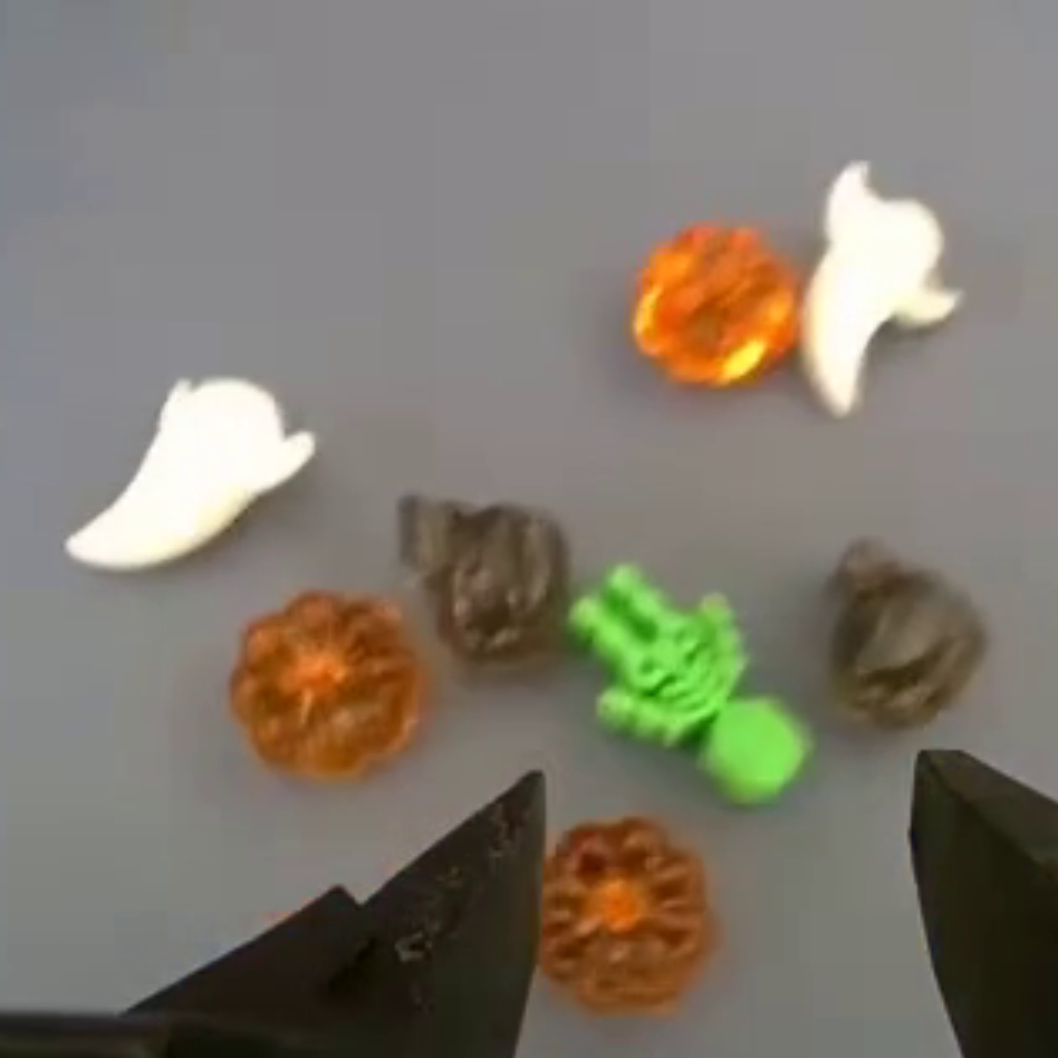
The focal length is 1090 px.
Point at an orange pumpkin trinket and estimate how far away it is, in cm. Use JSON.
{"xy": [333, 671], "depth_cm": 13.3}
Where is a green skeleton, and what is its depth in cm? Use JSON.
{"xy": [674, 651], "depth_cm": 13.6}
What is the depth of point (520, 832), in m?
0.089
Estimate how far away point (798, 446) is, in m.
0.159
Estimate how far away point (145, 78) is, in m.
0.166
